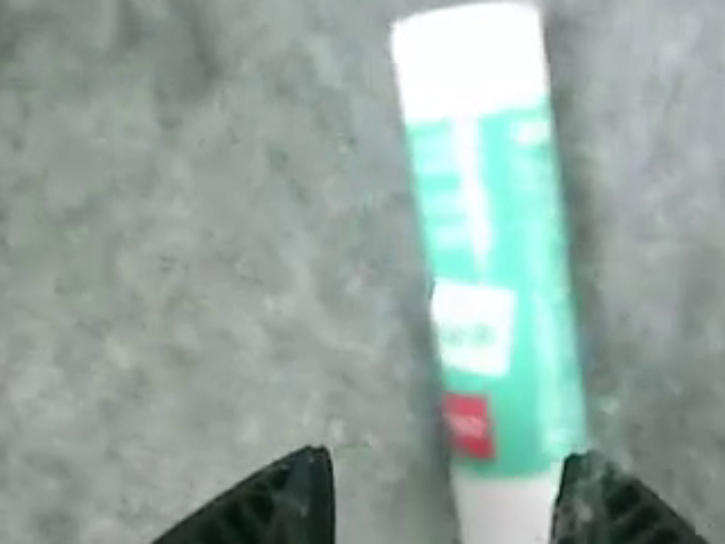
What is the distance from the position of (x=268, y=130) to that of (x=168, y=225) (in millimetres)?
20

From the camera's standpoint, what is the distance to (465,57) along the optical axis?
0.131 metres

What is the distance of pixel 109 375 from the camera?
0.151m

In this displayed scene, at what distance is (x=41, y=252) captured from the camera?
0.149m

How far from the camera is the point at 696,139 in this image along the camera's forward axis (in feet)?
0.487

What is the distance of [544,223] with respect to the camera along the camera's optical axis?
0.136 meters

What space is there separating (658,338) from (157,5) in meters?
0.087

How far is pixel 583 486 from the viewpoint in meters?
0.121

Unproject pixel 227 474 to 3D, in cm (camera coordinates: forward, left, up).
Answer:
(15.2, 2.0, -3.0)

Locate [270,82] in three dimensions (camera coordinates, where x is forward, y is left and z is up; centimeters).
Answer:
(14.7, 1.3, 2.7)

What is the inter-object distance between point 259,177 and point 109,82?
24 mm

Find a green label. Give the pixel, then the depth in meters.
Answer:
[501,261], 0.135 meters

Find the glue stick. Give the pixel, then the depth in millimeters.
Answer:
(492,318), 136 millimeters

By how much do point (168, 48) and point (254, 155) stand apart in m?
0.019

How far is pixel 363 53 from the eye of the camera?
14.7 cm

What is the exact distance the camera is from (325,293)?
0.150 meters

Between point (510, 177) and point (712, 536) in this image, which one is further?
point (712, 536)
